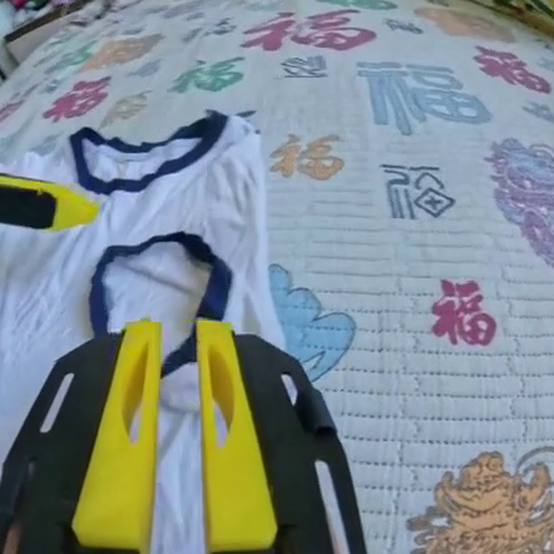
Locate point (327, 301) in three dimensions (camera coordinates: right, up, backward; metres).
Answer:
(0.033, -0.015, -0.233)

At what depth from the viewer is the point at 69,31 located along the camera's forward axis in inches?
35.05

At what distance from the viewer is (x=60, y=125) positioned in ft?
1.45

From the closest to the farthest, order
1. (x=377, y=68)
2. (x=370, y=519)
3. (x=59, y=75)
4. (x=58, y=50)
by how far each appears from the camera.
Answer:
1. (x=370, y=519)
2. (x=377, y=68)
3. (x=59, y=75)
4. (x=58, y=50)

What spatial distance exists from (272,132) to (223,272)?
0.567ft

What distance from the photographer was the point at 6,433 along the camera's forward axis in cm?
19.0

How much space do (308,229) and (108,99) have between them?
40.1cm

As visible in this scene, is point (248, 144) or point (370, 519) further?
point (248, 144)

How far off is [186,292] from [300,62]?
0.36 metres

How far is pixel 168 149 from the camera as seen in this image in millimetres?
343

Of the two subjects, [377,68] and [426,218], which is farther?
[377,68]

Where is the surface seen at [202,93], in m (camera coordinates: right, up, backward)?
(-0.080, 0.230, -0.406)

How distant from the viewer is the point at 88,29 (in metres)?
0.83

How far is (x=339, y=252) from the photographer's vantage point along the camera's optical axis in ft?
0.83

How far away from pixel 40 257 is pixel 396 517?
1.155ft

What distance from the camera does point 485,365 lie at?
0.20 metres

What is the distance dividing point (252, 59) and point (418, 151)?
276 millimetres

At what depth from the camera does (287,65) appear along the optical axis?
425mm

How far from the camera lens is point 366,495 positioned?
0.17m

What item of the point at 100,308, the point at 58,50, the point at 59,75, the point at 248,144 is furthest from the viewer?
the point at 58,50

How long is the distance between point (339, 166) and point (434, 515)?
26.2 centimetres

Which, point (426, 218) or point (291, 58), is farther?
point (291, 58)

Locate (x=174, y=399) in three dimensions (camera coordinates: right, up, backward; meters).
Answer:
(-0.061, -0.075, -0.202)
